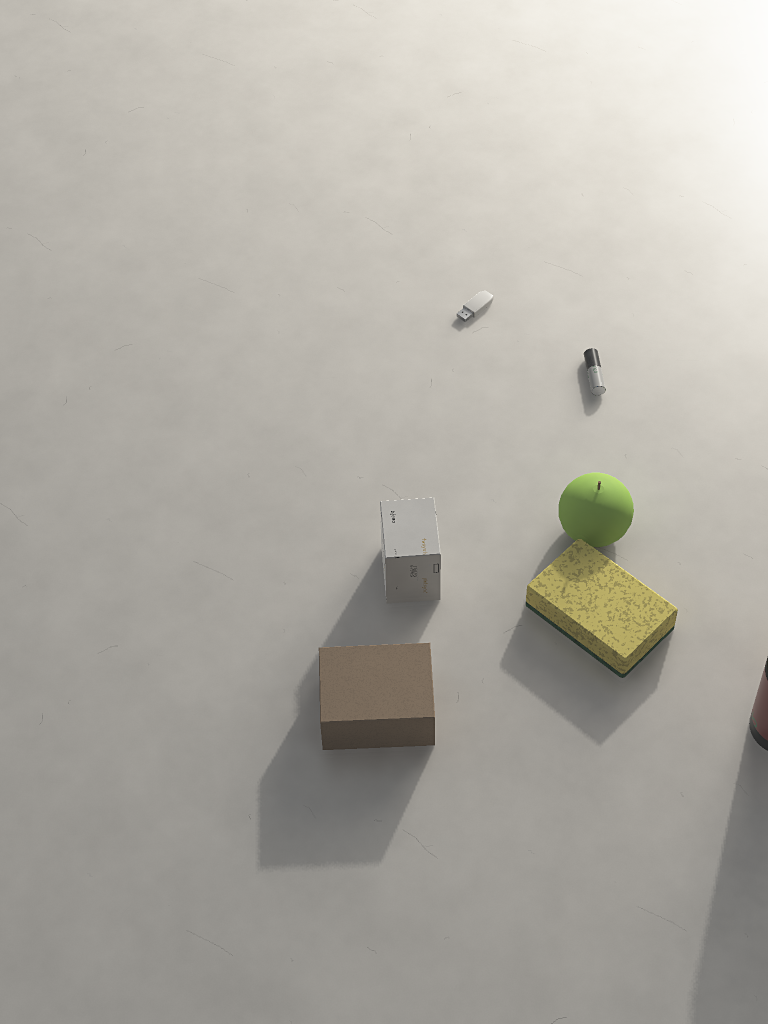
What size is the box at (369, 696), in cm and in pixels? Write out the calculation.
Physical size: about 9.4 cm
Endpoints: (320, 698), (433, 694)
Size in the image = sqrt((433 - 320)^2 + (698 - 694)^2) = 113 px
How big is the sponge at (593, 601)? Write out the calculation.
Physical size: about 11.7 cm
Endpoints: (548, 567), (654, 647)
Size in the image = sqrt((654 - 548)^2 + (647 - 567)^2) = 133 px
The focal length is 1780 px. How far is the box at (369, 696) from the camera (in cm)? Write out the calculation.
Distance = focal length * physical size / size in the image = 1780 * 9.4 / 113 = 148.1 cm
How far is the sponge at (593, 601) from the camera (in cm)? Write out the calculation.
Distance = focal length * physical size / size in the image = 1780 * 11.7 / 133 = 156.6 cm
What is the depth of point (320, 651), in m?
1.51
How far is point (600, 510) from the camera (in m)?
1.59
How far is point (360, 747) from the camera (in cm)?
150.9
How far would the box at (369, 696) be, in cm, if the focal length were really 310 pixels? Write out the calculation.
Distance = focal length * physical size / size in the image = 310 * 9.4 / 113 = 25.8 cm
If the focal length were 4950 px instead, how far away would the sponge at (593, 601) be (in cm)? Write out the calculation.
Distance = focal length * physical size / size in the image = 4950 * 11.7 / 133 = 435.5 cm
